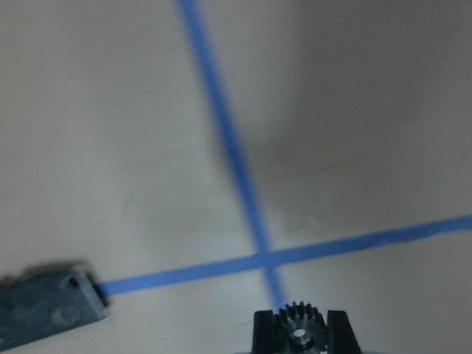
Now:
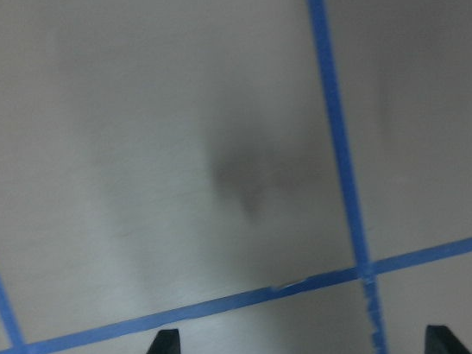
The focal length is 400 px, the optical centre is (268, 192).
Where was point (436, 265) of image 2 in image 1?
out of view
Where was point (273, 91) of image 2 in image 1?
out of view
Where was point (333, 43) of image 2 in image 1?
out of view
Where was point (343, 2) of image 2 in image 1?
out of view
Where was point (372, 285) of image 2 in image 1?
out of view
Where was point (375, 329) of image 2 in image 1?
out of view
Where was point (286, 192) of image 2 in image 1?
out of view
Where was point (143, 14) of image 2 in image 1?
out of view
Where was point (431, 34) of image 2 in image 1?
out of view
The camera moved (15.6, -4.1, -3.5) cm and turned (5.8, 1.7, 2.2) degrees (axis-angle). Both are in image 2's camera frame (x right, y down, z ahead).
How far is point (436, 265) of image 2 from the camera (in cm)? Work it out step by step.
Match in image 1: out of view, so can't triangulate
Estimated depth: about 27.1 cm
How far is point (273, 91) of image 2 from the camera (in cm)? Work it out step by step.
Match in image 1: out of view, so can't triangulate
Estimated depth: about 24.4 cm
